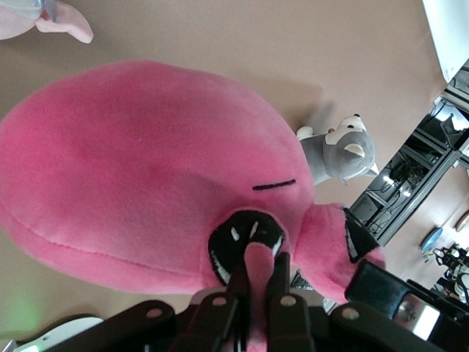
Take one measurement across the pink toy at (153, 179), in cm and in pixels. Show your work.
True size ≈ 19.7 cm
Endpoints: (10, 112), (353, 272)
Size in pixels = √((353 - 10)² + (272 - 112)²) = 378 px
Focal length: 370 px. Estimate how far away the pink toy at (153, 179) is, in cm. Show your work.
Depth = focal length · true size / size in pixels = 370 · 19.7 / 378 = 19.3 cm
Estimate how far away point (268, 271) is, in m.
0.14
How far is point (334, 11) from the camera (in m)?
0.67
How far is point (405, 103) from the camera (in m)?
1.03
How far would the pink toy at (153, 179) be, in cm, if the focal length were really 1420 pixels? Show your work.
Depth = focal length · true size / size in pixels = 1420 · 19.7 / 378 = 74.0 cm
